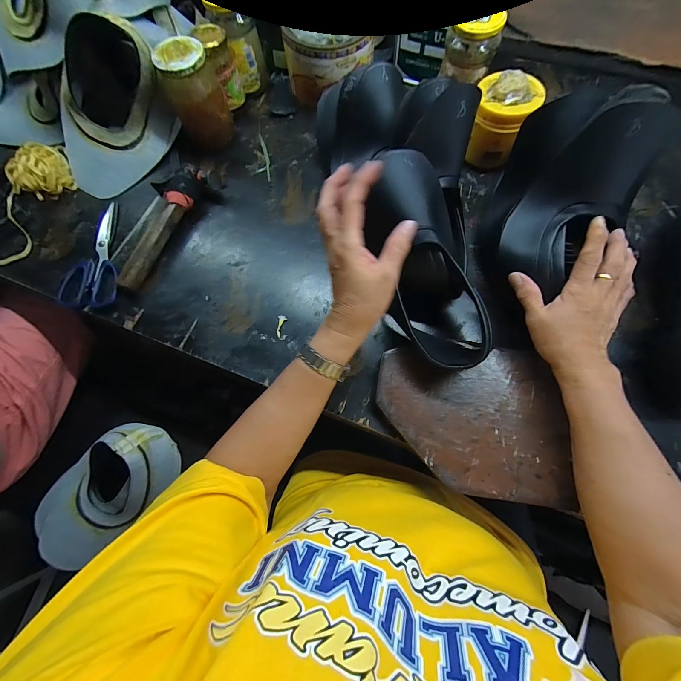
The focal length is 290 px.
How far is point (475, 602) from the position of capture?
0.202m

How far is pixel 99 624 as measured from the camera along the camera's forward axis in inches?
5.87

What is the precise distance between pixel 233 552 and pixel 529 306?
36.8cm

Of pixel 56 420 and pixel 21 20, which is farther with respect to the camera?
pixel 56 420

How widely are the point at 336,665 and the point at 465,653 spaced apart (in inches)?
3.35

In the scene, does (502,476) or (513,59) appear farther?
(513,59)

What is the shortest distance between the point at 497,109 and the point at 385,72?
17.3 centimetres

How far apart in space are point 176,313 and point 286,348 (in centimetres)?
16.9

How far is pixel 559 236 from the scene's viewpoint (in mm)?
335

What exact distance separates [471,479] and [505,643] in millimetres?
159

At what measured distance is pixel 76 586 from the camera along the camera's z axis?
0.188 meters

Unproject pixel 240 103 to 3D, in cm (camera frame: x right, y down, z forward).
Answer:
(-17.1, -40.7, 50.6)

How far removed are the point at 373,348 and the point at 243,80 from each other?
1.693 ft

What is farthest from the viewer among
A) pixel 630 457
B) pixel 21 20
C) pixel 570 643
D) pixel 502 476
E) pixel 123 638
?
pixel 21 20

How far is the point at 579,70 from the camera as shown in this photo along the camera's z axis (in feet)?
1.723

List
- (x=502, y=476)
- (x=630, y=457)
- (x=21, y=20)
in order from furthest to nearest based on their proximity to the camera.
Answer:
1. (x=21, y=20)
2. (x=502, y=476)
3. (x=630, y=457)

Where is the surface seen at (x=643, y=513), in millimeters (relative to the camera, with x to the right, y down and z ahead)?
(255, 146, 247)

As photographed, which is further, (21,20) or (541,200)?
(21,20)

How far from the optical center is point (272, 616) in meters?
0.162

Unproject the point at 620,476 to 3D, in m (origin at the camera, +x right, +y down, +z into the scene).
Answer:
(0.252, 0.122, 0.265)

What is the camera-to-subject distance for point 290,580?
0.183 meters

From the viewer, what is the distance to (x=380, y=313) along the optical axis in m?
0.285

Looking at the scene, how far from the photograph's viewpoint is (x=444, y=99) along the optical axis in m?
0.312
